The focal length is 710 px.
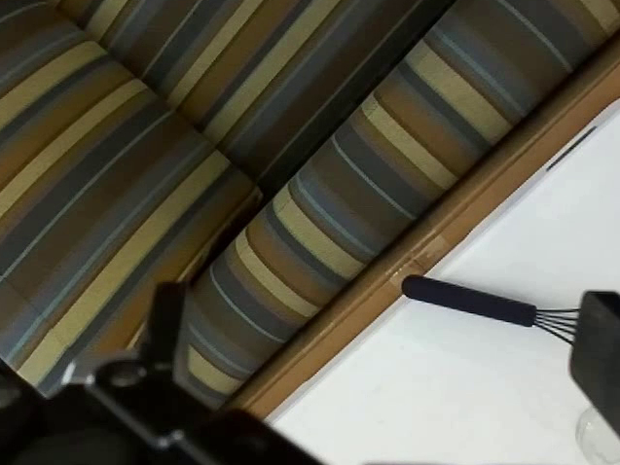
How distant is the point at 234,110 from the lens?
38.20 inches

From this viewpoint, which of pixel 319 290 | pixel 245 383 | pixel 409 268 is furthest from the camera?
pixel 245 383

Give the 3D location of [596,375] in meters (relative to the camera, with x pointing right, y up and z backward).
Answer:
(0.061, -0.030, -0.157)

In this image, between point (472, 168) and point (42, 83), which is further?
point (42, 83)

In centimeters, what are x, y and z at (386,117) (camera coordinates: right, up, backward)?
(7.9, 12.1, -75.3)

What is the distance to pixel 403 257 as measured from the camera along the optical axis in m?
0.75

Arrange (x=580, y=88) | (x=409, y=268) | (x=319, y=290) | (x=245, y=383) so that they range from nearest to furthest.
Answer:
1. (x=580, y=88)
2. (x=409, y=268)
3. (x=319, y=290)
4. (x=245, y=383)

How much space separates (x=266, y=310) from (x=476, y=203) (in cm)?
26.2

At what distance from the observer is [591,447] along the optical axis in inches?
29.13

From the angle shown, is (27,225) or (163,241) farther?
(163,241)

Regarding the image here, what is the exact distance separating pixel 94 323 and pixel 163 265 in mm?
104

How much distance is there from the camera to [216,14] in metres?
0.94

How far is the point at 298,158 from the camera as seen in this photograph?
3.207 ft

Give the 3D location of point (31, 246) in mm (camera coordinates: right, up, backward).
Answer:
(-305, -16, -763)

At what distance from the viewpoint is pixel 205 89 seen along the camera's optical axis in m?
0.97

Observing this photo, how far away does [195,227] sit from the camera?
85.4 cm

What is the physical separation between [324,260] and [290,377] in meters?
0.14

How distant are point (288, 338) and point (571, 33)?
437 millimetres

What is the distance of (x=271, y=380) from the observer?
0.82 meters

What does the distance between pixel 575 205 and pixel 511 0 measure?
0.20m

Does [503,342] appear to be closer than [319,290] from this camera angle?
Yes

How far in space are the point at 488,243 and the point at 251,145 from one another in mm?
398

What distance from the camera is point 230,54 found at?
3.120 ft
